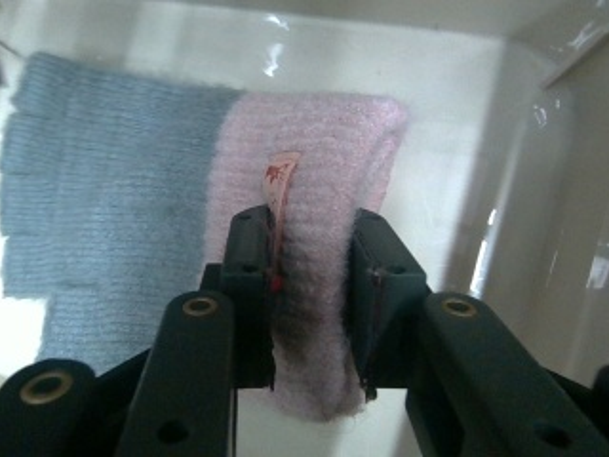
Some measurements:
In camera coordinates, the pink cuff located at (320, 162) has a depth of 0.093 m.
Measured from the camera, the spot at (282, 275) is 0.092 m away.
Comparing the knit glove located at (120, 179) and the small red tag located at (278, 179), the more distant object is the knit glove.
